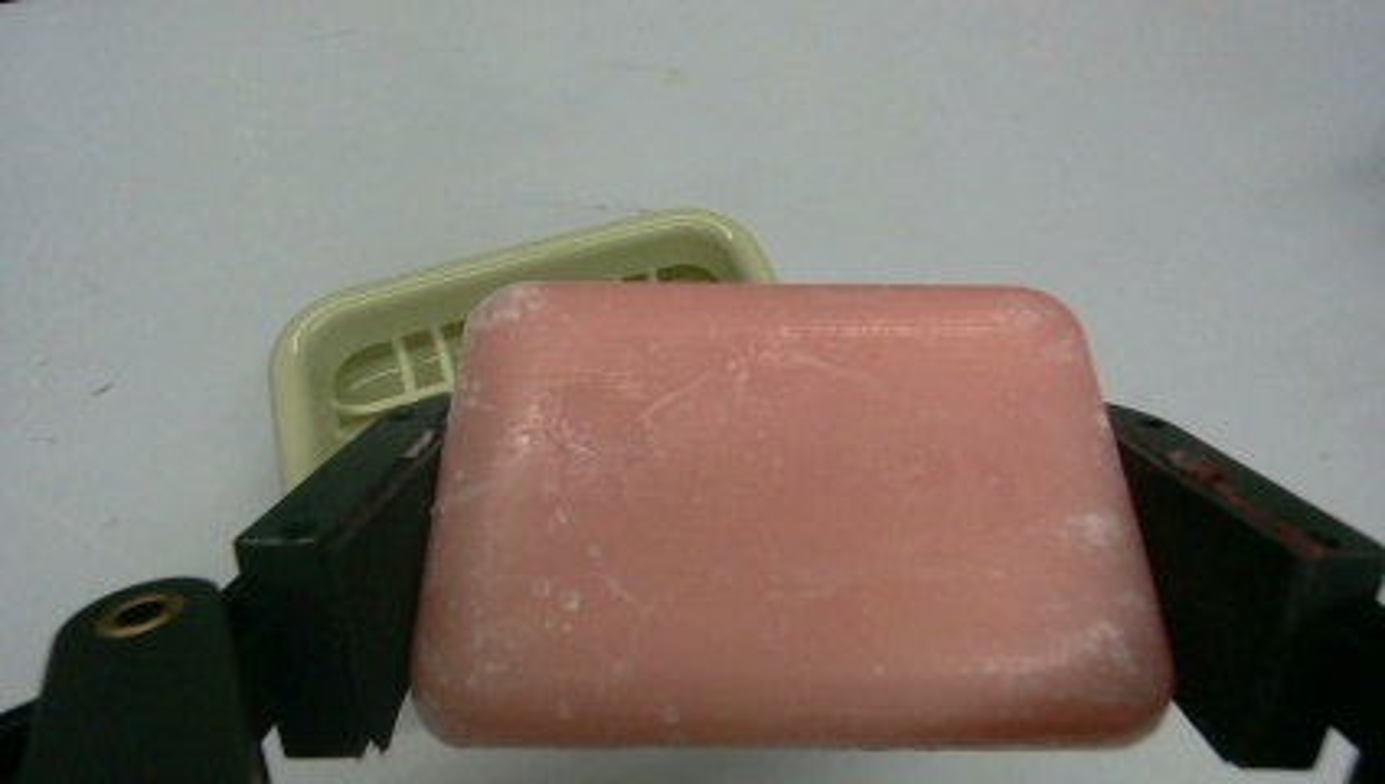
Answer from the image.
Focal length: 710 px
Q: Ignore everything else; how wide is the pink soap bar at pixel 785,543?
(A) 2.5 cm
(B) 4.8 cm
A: B
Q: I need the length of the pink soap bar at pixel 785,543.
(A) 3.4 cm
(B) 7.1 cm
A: B
